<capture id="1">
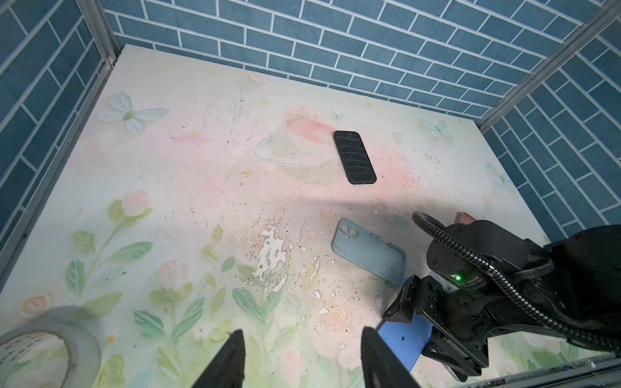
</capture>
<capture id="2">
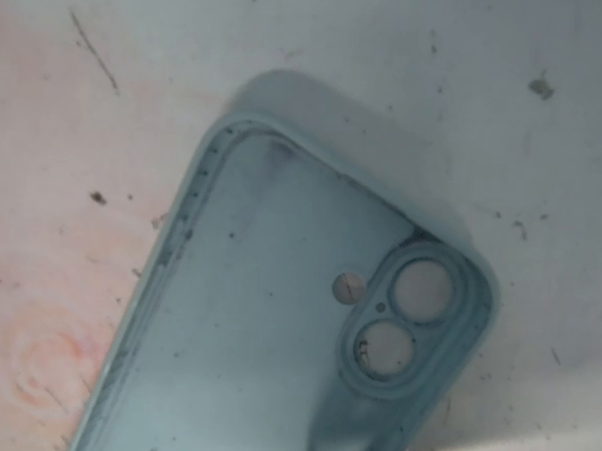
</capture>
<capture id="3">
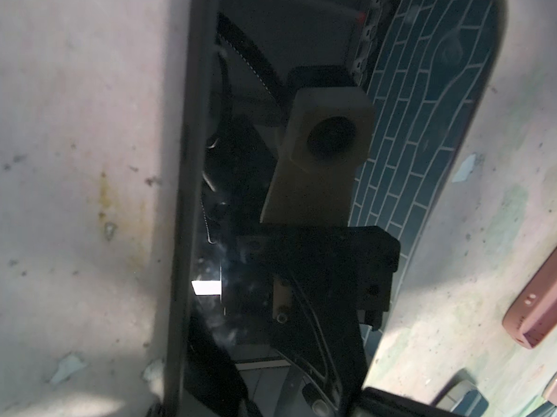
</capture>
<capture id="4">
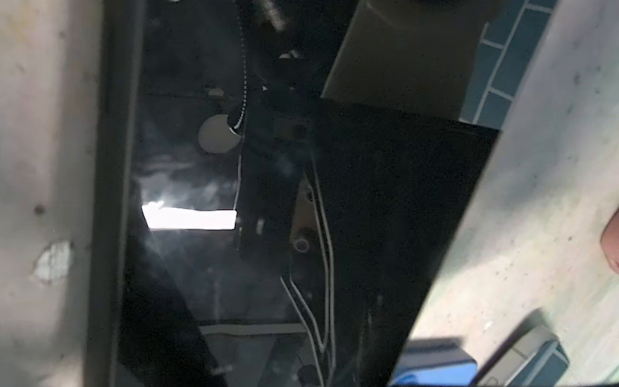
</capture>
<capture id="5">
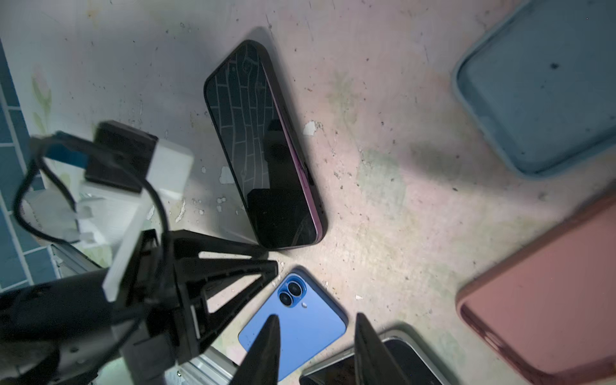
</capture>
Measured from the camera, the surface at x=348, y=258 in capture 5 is 0.181 m away.
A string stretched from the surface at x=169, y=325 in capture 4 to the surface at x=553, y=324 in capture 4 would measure 0.253 m.
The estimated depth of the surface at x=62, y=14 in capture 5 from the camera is 0.259 m.
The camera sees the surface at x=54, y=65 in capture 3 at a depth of 0.045 m.
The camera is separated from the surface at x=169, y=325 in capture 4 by 0.080 m.
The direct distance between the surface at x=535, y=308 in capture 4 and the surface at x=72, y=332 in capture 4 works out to 0.222 m.
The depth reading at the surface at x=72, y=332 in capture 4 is 0.073 m.
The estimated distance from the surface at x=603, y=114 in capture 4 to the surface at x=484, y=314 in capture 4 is 0.075 m.
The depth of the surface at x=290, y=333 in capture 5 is 0.225 m.
